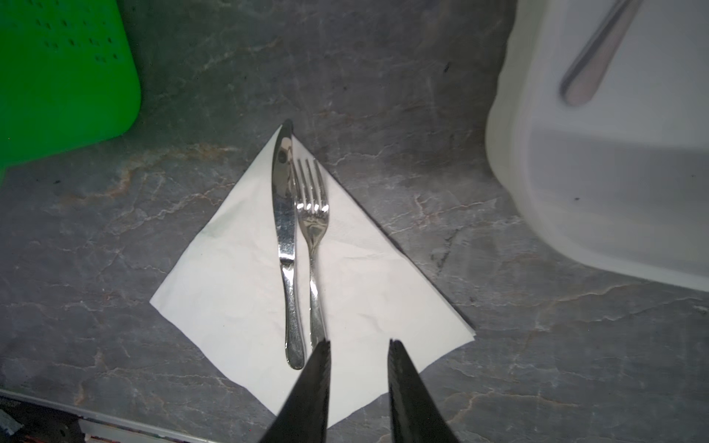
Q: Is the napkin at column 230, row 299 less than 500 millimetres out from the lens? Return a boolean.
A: True
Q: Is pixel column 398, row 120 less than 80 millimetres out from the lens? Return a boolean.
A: False
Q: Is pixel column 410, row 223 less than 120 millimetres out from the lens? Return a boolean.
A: False
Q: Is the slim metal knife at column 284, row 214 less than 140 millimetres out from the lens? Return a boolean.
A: False
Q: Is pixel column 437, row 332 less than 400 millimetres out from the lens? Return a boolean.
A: True
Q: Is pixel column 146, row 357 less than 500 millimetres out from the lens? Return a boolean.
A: True
